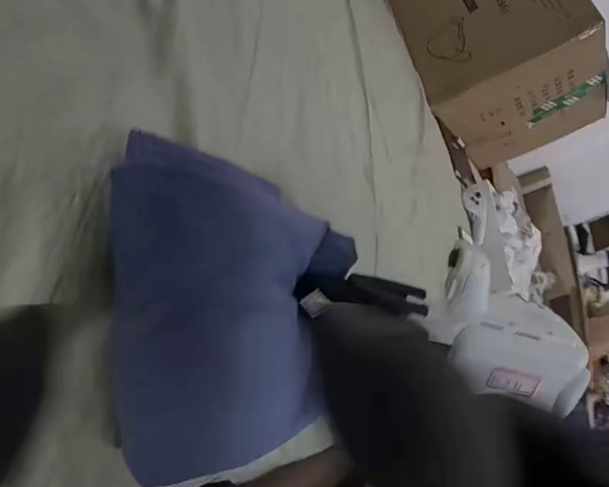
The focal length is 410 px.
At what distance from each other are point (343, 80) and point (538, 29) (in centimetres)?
65.1

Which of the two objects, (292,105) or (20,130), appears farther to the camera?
(292,105)

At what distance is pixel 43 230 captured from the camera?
6.87 inches

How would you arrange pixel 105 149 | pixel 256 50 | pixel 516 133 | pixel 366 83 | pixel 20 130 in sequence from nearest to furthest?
1. pixel 20 130
2. pixel 105 149
3. pixel 256 50
4. pixel 366 83
5. pixel 516 133

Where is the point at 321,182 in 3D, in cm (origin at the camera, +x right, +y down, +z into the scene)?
(1.8, -5.9, 40.8)

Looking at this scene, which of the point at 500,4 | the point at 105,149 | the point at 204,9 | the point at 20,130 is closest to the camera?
the point at 20,130

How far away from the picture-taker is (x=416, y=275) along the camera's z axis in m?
0.578

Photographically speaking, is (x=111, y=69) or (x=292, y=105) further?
(x=292, y=105)

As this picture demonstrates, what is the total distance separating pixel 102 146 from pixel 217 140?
10.0 centimetres

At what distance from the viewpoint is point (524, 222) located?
1372mm

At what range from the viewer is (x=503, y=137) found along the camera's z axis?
1164 millimetres

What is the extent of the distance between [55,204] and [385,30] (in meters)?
0.876

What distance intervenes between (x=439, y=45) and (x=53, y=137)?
103.7cm

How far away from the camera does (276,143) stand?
1.184 ft

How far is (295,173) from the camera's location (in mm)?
373

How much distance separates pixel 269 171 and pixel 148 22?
155 mm

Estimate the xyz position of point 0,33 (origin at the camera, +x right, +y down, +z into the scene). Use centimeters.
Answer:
(-16.5, -11.1, 16.2)

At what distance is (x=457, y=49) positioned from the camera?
95.1 centimetres

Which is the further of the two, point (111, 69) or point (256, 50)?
point (256, 50)

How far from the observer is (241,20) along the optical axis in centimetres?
36.5

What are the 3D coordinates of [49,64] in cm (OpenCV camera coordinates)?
(-14.4, -9.9, 18.8)

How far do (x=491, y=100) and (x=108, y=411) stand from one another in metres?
1.060

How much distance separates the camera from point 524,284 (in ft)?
3.443
